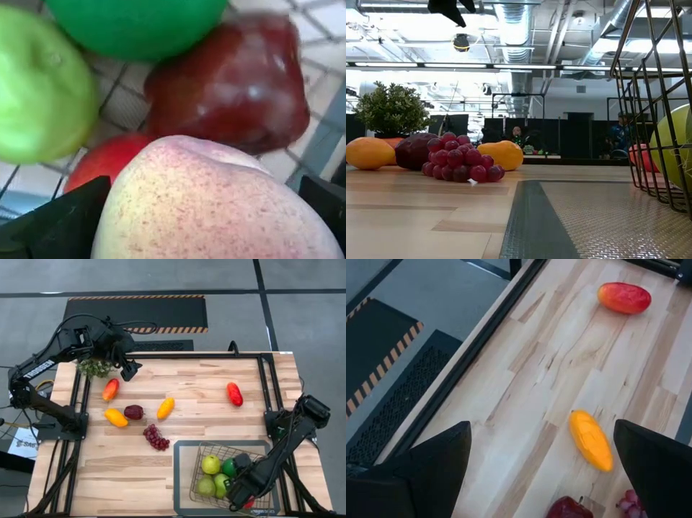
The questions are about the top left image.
Please give the horizontal and the vertical move that line up the jaws with the dark red fruit at [234, 76].

right 1.4 cm / up 3.7 cm

In a straight line, how far is the pink-yellow peach at [212, 217] from the fingertips?

around 3.9 cm

What forward advance puts the fingertips level with the dark red fruit at [234, 76]?

around 3.4 cm

